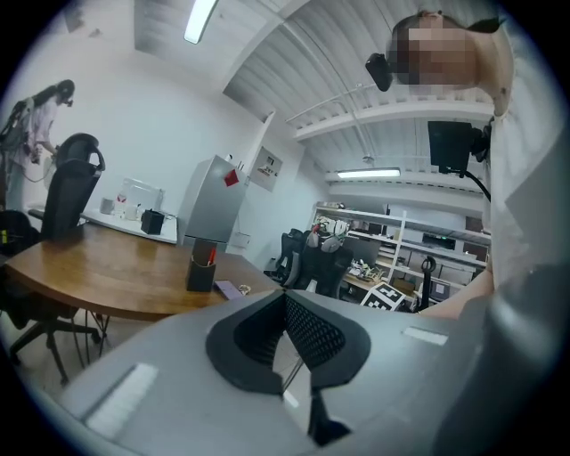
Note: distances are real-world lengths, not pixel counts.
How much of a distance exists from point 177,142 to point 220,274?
183.9cm

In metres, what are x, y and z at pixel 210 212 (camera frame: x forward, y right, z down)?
(1.276, -0.760, -0.136)

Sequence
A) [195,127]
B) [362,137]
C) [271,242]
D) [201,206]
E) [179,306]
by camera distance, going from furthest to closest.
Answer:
1. [271,242]
2. [362,137]
3. [195,127]
4. [201,206]
5. [179,306]

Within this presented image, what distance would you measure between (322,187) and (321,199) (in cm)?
35.3

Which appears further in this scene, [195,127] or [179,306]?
[195,127]

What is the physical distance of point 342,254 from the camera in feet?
3.647

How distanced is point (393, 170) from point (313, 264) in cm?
205.9

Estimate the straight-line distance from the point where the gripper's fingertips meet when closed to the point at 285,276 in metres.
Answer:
2.055

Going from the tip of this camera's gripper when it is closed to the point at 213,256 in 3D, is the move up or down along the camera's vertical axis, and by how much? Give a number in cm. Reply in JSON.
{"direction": "down", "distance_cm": 5.6}

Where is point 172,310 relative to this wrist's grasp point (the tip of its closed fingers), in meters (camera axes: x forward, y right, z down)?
(0.131, -0.285, 0.157)

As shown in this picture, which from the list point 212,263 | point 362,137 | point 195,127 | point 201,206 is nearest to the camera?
point 212,263

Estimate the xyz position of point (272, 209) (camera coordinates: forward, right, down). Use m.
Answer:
(2.319, -0.217, -0.277)

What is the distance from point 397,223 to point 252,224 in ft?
8.958

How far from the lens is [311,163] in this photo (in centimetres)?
304.7

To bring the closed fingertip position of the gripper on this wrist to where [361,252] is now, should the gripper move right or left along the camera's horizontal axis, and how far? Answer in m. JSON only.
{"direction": "right", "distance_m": 1.284}

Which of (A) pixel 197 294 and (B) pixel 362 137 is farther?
(B) pixel 362 137

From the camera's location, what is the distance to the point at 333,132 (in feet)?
6.801

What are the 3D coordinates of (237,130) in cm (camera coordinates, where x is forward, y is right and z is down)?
(178.1, -73.8, -149.2)

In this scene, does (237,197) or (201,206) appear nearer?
(201,206)

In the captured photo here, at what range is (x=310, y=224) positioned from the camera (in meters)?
3.372

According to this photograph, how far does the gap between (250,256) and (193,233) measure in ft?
3.784

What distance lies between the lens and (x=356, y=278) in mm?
1467

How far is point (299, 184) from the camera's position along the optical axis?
2897 millimetres

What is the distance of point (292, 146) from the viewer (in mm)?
2346

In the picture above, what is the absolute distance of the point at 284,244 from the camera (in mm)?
2301

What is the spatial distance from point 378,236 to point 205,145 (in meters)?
3.192

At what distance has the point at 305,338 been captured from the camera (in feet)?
0.246
